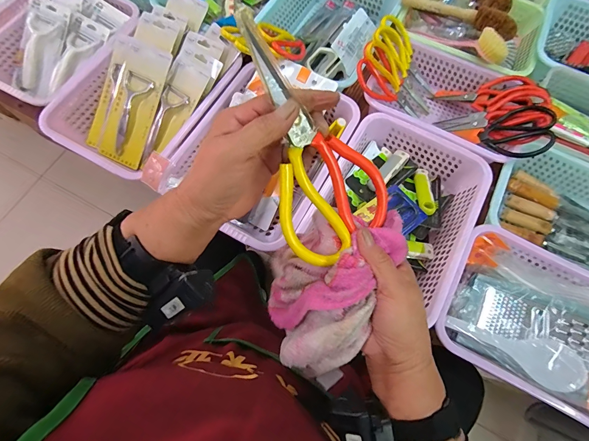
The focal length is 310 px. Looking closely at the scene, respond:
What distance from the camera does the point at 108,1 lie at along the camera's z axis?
0.685 metres

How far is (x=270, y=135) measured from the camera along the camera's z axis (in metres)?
0.233

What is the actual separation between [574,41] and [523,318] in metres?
0.699

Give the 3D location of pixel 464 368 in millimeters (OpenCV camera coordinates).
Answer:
(287, 250, 530)

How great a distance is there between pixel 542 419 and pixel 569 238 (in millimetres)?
610

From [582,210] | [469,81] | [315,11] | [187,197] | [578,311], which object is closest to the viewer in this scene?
[187,197]

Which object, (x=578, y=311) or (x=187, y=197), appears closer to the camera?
(x=187, y=197)

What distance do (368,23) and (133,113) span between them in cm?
57.1

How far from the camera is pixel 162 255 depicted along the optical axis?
0.268 metres

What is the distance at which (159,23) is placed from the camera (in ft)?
2.024

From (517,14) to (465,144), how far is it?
0.422 meters

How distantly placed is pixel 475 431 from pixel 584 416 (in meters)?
0.599

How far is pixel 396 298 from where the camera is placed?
10.57 inches

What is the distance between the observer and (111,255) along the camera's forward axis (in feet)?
0.879

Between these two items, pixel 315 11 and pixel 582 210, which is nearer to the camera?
pixel 582 210

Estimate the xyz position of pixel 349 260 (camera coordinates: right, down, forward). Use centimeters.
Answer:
(4.7, 3.4, 26.7)

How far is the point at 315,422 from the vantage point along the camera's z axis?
0.302 m

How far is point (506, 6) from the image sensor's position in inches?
25.43

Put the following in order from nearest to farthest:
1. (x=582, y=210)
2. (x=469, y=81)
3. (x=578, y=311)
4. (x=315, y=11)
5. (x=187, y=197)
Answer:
(x=187, y=197) < (x=578, y=311) < (x=582, y=210) < (x=469, y=81) < (x=315, y=11)

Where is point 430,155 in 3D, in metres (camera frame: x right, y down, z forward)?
(0.261, -0.124, 0.603)

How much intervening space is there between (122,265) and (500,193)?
0.588 metres

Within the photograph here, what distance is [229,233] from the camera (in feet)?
1.631

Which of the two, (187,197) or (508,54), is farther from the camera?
(508,54)
